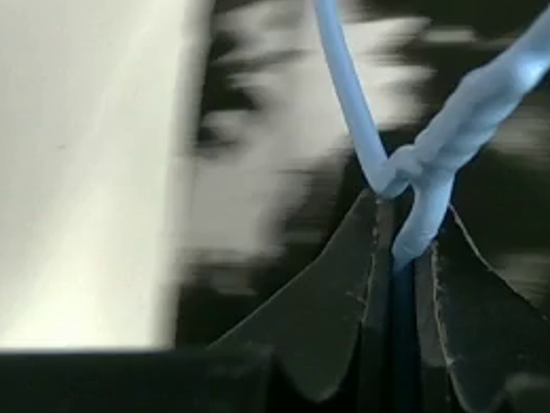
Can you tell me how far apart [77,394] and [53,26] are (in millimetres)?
405

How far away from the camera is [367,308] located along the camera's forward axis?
0.093m

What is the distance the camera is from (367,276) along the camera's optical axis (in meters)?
0.102

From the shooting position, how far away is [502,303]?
3.65 inches

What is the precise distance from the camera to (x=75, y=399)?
0.036 meters

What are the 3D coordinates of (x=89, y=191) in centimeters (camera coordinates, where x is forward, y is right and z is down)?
(42.6, -8.9, -0.8)

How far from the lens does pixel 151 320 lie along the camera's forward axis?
0.444m

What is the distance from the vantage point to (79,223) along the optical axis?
422 mm

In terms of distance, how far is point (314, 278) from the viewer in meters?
0.103

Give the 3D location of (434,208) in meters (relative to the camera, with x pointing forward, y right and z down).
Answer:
(0.123, 0.024, 0.000)

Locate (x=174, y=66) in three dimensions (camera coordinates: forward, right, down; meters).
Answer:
(0.457, -0.054, -0.076)

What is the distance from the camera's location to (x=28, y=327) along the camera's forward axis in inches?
15.99

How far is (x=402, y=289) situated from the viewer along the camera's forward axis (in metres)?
0.103
